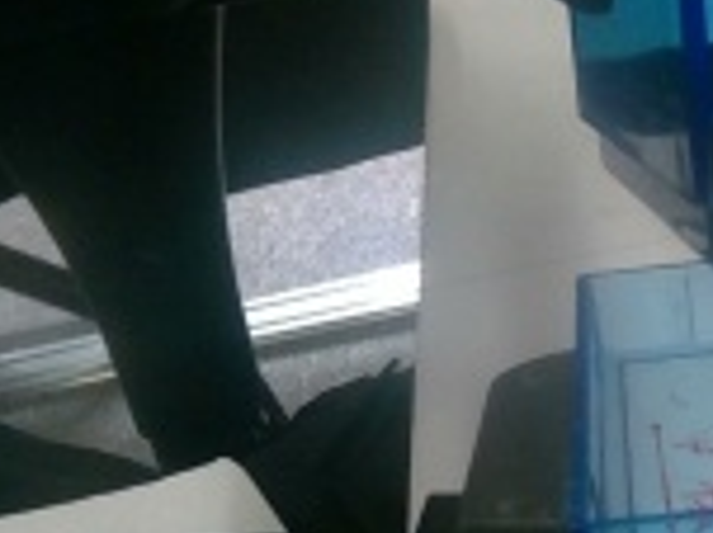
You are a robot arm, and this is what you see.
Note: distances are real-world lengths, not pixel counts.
What is the distance between the spot at pixel column 545, row 332 and the spot at pixel column 229, row 257, measured point to point? Tell me briefly. -> roughly 23.6 centimetres
depth check: the spot at pixel column 323, row 271 beyond the spot at pixel column 545, row 332? Reply YES or NO. -> YES.
Estimate how far from the lens the spot at pixel column 153, row 209 is. Answer in a sentence. -> I'd say 45.4 centimetres.
